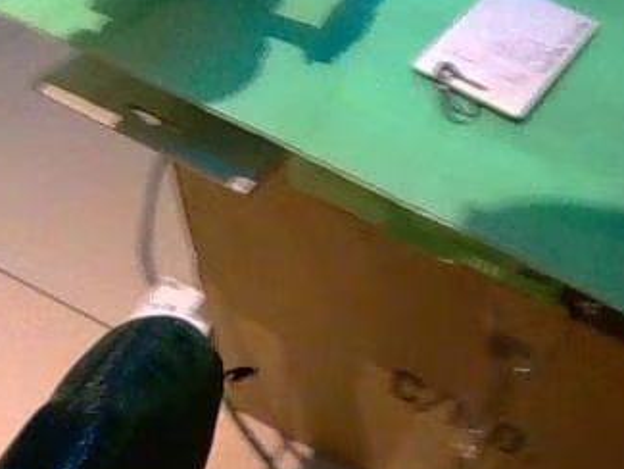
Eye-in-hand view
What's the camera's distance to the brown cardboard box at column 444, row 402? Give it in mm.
546
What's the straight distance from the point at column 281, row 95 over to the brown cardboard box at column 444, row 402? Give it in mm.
316
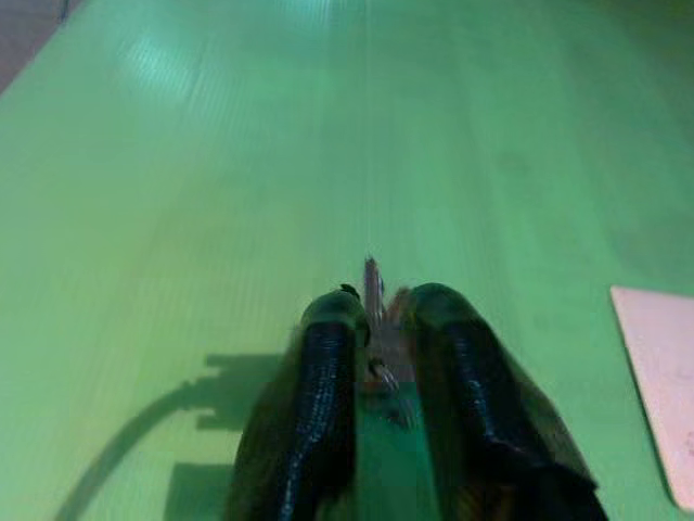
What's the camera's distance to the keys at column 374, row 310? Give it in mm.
155
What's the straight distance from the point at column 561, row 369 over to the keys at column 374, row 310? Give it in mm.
69
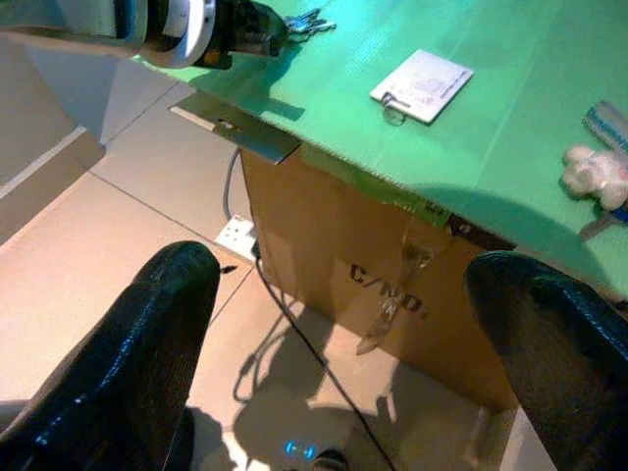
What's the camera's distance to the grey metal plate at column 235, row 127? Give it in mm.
337
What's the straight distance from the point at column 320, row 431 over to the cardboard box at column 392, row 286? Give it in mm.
339
